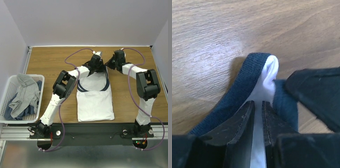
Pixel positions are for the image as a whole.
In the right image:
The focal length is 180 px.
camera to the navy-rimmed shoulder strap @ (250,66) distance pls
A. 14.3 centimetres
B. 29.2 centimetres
A
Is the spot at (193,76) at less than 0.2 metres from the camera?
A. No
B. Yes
B
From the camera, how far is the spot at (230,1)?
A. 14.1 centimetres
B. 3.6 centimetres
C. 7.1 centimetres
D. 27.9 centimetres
A
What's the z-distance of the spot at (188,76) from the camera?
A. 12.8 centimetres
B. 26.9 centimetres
A
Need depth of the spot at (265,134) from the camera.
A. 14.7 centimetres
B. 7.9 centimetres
B
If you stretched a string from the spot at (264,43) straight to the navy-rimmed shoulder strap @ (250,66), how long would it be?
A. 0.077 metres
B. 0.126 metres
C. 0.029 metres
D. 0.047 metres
C
